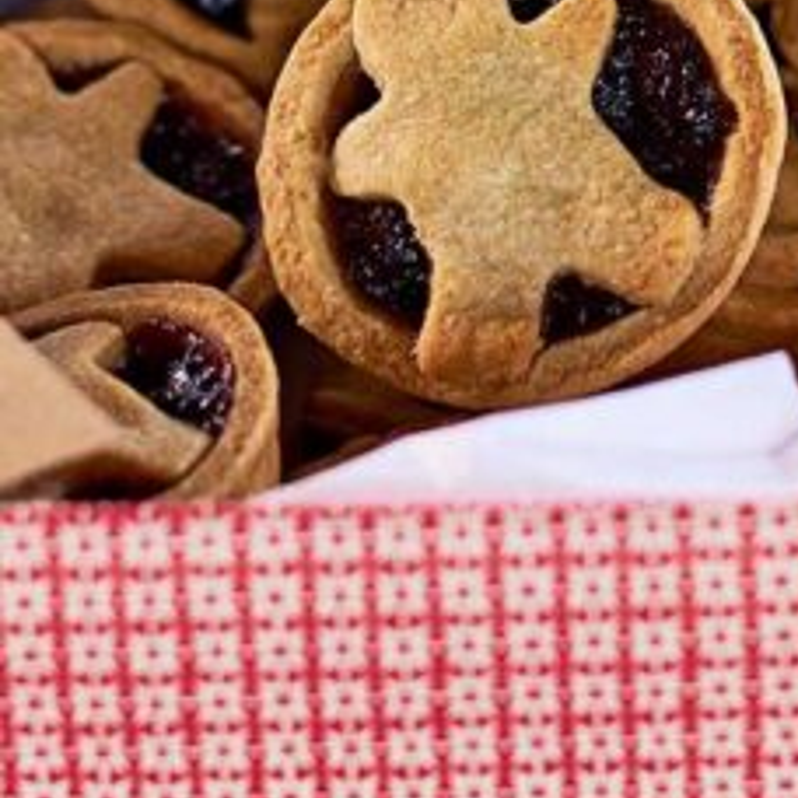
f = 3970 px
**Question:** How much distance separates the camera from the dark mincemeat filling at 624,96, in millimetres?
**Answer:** 520 mm or so.

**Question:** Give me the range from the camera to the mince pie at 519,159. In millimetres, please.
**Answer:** I'd estimate 510 mm.

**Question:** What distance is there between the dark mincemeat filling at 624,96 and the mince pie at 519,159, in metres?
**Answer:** It's about 0.019 m.

